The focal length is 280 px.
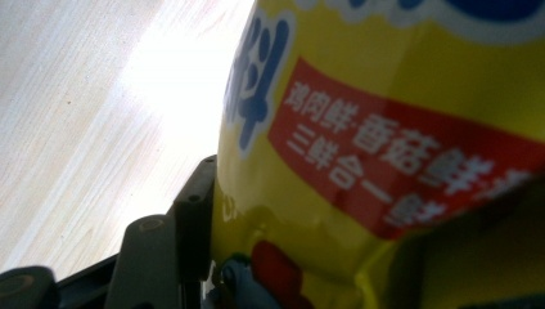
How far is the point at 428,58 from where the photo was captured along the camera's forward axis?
0.04 metres

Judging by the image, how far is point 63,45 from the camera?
6.04 inches

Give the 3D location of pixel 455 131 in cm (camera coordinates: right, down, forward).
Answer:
(3.0, -0.4, 4.5)

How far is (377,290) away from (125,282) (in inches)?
2.08

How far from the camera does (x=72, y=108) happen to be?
0.18 m

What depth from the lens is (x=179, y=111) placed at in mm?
236

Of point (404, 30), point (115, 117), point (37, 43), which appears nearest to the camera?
point (404, 30)

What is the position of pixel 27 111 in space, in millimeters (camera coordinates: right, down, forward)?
(-137, -24, 155)

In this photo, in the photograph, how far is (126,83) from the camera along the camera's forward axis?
20.2 cm

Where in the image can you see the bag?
[386, 129]

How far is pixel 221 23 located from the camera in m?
0.23

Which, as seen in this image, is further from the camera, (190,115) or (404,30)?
(190,115)

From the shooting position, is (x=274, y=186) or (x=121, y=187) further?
(x=121, y=187)

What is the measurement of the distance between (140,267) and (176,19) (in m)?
0.20

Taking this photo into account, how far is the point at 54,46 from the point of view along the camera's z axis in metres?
0.15

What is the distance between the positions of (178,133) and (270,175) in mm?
195

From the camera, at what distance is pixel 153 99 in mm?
217
